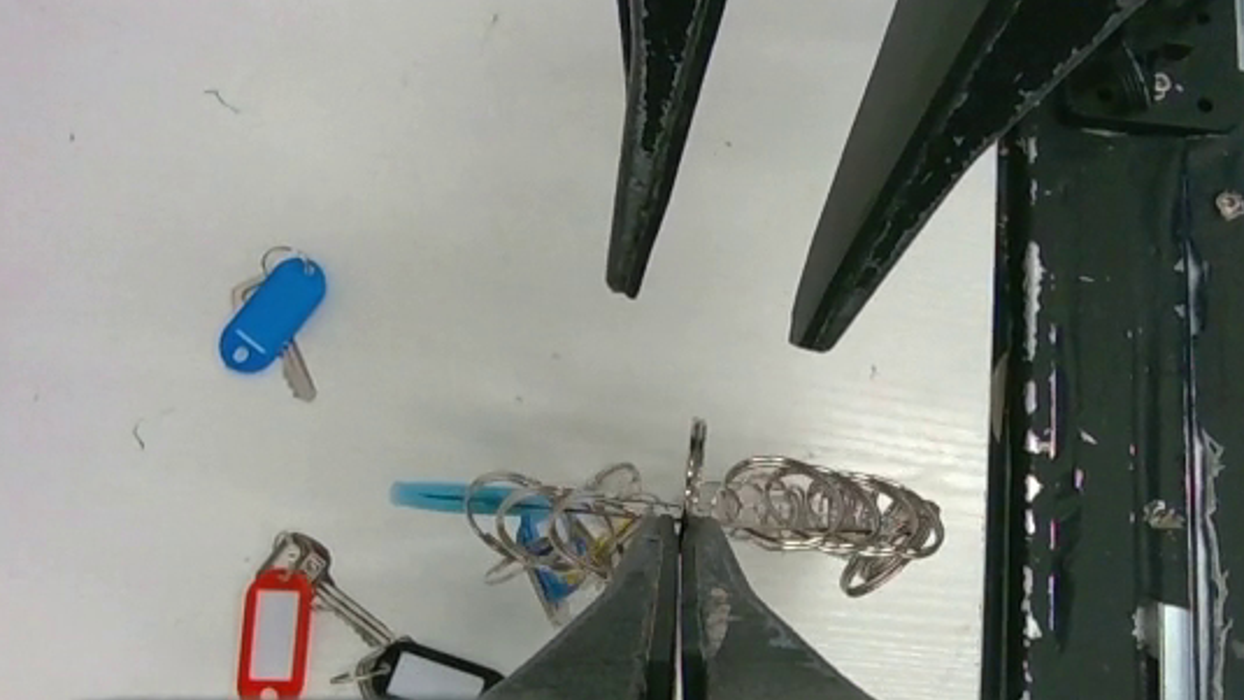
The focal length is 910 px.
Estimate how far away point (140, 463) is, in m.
0.319
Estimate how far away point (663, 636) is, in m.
0.094
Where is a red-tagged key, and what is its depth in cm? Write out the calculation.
Position in the image: (277, 601)
Edge pixels: (243, 634), (308, 639)
Size in the image = sqrt((308 - 243)^2 + (639 - 634)^2) = 65 px
Real size ≈ 2.2 cm
Distance from the camera = focal length * real size / size in the image = 910 * 2.2 / 65 = 30.8 cm
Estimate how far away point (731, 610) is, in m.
0.100
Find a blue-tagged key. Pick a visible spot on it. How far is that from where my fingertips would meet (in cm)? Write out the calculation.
Where the fingertips would meet: at (678, 532), depth ≈ 14.9 cm
Blue-tagged key: at (268, 322), depth ≈ 32.7 cm
Ahead = object depth - fingertip depth = 32.7 - 14.9 = 17.8 cm
Right of the fingertips ≈ -15.1 cm
Down from the fingertips ≈ -5.3 cm
Straight-line distance = sqrt(ahead^2 + right^2 + down^2) = sqrt(17.8^2 + (-15.1)^2 + (-5.3)^2) = 23.9 cm
